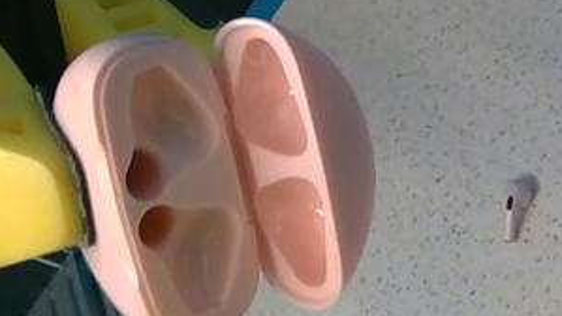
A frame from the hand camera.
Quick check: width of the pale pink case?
about 1.7 in
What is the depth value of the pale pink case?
about 4.6 in
